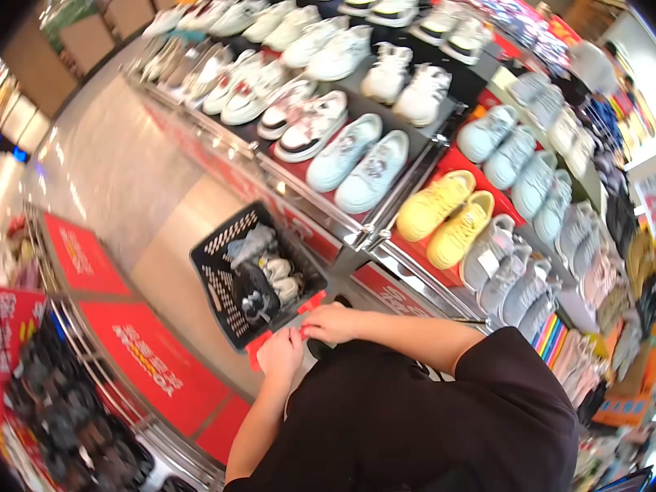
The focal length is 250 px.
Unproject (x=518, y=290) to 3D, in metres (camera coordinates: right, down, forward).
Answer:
(0.529, 0.116, 0.543)

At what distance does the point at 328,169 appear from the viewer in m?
0.584

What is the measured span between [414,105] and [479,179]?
0.256 metres

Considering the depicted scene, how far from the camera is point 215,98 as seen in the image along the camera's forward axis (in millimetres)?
611

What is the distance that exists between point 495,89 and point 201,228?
5.300ft

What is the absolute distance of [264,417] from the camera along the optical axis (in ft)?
1.264

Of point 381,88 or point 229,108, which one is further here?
point 229,108

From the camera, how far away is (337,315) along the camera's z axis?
50.3 centimetres

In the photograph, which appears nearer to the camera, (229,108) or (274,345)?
(274,345)

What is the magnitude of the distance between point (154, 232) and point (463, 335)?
1.798 m

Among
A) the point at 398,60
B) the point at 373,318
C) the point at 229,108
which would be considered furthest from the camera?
the point at 229,108

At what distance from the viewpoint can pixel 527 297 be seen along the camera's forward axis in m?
0.534

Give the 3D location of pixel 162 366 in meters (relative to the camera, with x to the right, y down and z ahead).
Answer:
(-0.718, 0.505, 0.817)

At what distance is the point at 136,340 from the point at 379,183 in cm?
113.1

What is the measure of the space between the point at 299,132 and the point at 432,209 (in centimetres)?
37.0

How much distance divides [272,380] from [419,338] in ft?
0.961

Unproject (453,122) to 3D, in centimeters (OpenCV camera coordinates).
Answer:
(49.3, -49.8, 82.5)

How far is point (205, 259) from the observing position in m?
0.975

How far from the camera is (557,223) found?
1.611 ft

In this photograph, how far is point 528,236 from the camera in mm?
566

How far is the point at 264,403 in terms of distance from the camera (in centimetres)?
40.8

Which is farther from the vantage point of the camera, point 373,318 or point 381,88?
point 381,88

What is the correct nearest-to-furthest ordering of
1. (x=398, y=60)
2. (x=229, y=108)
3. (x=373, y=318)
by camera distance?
(x=373, y=318)
(x=398, y=60)
(x=229, y=108)
